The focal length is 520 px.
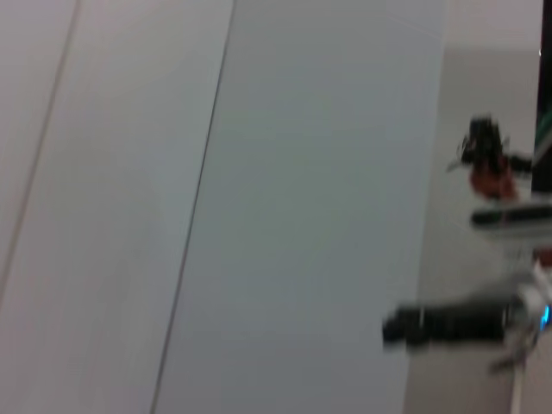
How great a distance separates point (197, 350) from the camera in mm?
875

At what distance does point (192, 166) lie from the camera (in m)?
0.882

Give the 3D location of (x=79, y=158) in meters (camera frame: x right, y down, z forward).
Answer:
(-0.208, -0.056, 0.577)

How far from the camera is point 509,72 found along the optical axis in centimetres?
180.0

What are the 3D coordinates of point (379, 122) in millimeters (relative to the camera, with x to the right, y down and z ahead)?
(187, -148, 899)

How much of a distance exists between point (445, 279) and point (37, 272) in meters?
1.460

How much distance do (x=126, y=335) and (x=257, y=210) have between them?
29.6 centimetres

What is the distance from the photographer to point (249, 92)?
94.2 centimetres

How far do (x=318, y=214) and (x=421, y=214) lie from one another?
167mm

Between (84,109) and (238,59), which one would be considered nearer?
(84,109)

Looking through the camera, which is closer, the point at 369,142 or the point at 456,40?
the point at 369,142

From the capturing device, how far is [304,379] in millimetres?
841

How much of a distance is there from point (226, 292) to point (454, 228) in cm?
111.6

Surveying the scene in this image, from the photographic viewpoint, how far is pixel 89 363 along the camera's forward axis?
0.671m

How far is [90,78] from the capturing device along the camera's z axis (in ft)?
1.889

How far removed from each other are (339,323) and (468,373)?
101.0 cm

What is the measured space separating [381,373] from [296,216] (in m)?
0.284

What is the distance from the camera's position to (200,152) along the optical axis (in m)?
0.908

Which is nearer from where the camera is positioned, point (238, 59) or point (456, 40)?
point (238, 59)

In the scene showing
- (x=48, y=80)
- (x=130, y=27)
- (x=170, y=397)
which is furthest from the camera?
(x=170, y=397)

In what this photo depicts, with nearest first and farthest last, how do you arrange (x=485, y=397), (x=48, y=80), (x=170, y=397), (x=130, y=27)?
1. (x=48, y=80)
2. (x=130, y=27)
3. (x=170, y=397)
4. (x=485, y=397)

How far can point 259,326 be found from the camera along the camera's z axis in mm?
869

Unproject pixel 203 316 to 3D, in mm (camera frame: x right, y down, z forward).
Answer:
(-113, 180, 885)
